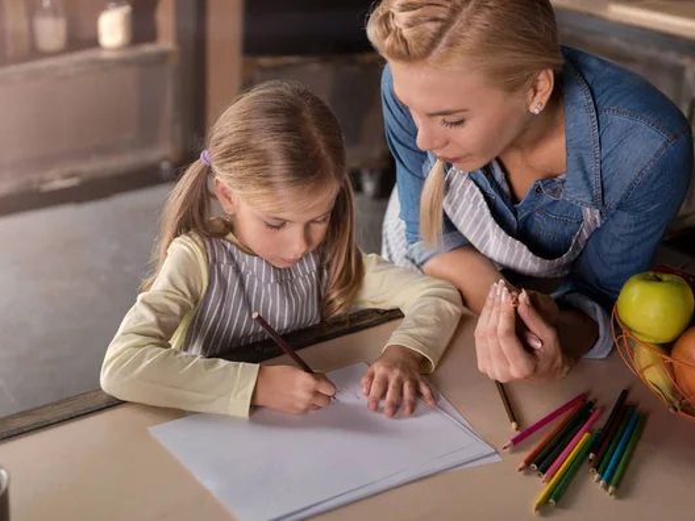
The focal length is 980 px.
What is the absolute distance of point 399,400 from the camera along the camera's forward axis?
1.19 meters

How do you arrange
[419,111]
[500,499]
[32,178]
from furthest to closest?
[32,178]
[419,111]
[500,499]

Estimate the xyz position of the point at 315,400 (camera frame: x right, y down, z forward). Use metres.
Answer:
(-0.04, 0.17, 1.15)

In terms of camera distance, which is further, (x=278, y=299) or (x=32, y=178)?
(x=32, y=178)

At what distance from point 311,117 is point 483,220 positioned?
0.41 metres

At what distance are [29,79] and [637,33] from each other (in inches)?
84.7

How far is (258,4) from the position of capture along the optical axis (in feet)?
12.8

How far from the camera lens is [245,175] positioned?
4.33 ft

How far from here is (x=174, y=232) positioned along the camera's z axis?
141 centimetres

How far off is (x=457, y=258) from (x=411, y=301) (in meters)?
0.17

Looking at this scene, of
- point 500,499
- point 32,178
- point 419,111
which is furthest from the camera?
point 32,178

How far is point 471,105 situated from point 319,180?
23 centimetres

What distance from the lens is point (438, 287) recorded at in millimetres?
1445

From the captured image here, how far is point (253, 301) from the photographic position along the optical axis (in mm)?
1446

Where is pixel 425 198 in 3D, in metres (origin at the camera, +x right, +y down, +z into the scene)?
(0.13, -0.10, 1.60)

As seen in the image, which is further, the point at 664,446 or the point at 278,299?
the point at 278,299

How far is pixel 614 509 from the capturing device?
1.03 m

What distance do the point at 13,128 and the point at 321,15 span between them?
4.19 ft

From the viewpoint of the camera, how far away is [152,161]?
158 inches

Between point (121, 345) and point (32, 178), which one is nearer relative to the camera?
point (121, 345)

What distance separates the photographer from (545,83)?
4.57 feet

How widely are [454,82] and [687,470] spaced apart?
564mm

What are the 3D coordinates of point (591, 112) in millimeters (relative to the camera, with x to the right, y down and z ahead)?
(358, -217, 1438)
